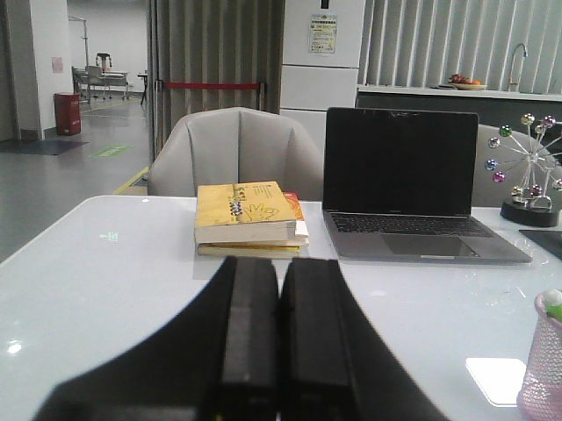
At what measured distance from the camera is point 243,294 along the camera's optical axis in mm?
96

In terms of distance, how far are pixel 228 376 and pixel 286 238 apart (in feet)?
1.82

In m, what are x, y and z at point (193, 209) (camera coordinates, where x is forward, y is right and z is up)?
(0.858, -0.176, -0.036)

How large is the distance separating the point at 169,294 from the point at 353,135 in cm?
47.9

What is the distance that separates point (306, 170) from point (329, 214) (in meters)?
0.33

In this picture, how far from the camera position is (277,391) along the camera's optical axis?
71 millimetres

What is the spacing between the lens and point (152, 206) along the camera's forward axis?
86.6 centimetres

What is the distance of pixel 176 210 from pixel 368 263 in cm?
39.7

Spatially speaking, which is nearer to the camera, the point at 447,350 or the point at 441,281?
the point at 447,350

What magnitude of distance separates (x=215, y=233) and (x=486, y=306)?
36.5cm

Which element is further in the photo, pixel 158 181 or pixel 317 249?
pixel 158 181

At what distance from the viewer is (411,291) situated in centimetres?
57.4

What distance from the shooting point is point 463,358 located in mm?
444

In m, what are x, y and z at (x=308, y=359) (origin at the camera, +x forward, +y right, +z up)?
(0.073, 0.005, -0.028)

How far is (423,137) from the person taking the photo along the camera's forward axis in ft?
2.79

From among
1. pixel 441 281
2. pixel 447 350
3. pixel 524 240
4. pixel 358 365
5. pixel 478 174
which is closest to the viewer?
pixel 358 365

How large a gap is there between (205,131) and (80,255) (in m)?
0.61

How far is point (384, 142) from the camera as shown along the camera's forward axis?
2.787ft

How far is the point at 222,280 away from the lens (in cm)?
10.2

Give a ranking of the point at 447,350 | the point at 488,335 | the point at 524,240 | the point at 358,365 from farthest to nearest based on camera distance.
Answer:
1. the point at 524,240
2. the point at 488,335
3. the point at 447,350
4. the point at 358,365

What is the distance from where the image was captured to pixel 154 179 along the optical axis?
108.2 centimetres

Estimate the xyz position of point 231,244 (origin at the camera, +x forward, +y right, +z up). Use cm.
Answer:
(63.4, -7.4, -7.8)

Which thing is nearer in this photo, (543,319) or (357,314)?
(357,314)
